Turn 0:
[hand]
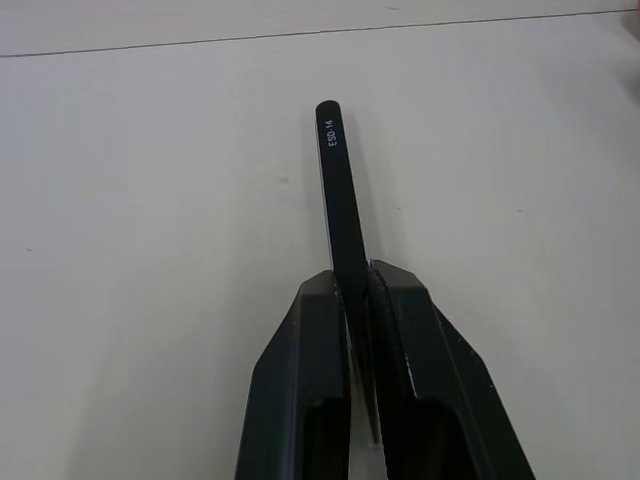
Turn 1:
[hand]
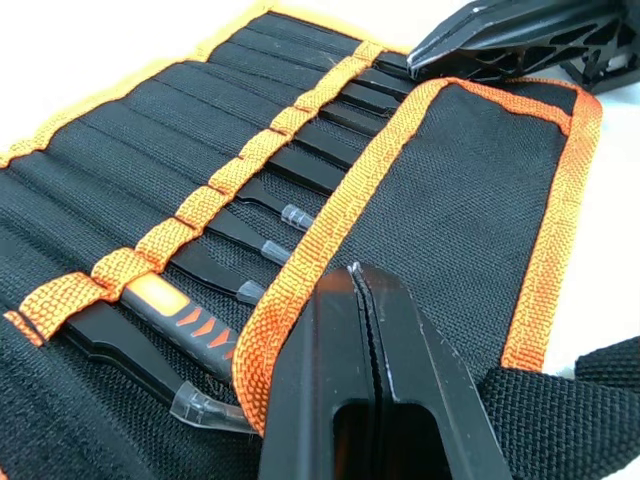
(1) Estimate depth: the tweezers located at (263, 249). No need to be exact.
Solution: About 11 cm
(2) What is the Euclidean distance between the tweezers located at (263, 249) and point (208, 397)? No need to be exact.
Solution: About 4 cm
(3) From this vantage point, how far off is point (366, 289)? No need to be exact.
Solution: About 8 cm
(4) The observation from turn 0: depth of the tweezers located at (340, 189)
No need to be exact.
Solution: About 12 cm
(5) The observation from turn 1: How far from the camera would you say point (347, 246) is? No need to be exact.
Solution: About 11 cm
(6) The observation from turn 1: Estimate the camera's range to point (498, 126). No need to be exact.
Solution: About 14 cm
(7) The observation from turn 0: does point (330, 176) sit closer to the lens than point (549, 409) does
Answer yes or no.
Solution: No
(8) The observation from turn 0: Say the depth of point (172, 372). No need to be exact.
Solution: About 10 cm
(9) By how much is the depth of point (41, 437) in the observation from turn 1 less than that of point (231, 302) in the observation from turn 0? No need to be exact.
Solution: 4 cm
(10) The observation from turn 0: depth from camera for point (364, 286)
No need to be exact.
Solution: About 10 cm
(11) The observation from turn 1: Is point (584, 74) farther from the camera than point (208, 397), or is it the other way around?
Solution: Point (584, 74)
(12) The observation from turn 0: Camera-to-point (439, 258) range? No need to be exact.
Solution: About 11 cm
